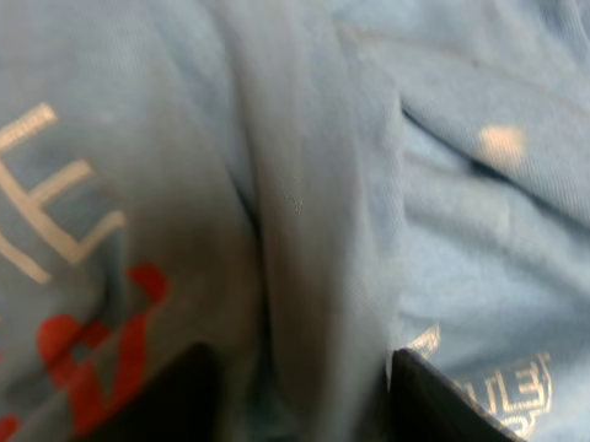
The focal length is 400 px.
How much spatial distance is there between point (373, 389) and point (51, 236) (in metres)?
0.089

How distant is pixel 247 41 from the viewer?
0.310 feet

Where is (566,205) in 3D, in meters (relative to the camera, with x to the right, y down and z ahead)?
(0.073, -0.004, 0.105)

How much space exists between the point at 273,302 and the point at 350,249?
0.023 m

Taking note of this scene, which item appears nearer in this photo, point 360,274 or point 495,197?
point 360,274

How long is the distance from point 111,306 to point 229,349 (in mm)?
36

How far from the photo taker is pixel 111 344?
102 mm

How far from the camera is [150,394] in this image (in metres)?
0.068

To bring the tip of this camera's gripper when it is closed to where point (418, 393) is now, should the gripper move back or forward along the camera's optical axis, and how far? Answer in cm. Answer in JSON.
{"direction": "back", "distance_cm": 2.5}

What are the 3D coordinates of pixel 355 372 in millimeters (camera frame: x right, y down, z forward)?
(14, 34, 88)

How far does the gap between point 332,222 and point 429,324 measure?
61mm

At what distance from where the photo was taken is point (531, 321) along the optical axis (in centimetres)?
12.7

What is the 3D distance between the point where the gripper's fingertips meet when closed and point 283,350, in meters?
0.005

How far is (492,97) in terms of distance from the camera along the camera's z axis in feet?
0.351

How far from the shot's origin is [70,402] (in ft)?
0.323

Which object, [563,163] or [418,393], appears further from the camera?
[563,163]

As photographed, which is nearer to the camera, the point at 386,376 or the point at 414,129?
the point at 386,376

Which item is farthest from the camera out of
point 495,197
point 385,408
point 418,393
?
point 495,197

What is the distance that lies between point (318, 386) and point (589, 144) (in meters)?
0.093

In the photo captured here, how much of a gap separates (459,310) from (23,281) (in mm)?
128

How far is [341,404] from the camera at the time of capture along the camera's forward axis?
8.8cm

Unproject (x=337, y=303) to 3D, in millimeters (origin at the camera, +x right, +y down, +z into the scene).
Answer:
(10, 19, 90)

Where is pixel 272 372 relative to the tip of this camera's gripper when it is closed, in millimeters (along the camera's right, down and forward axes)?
(-7, 3, 1)

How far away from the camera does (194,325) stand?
98mm

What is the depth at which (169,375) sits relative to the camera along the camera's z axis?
0.246ft

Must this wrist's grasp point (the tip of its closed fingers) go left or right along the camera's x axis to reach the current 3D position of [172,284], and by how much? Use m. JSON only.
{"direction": "left", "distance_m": 0.032}

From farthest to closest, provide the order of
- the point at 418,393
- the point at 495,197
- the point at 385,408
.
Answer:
the point at 495,197 > the point at 385,408 > the point at 418,393
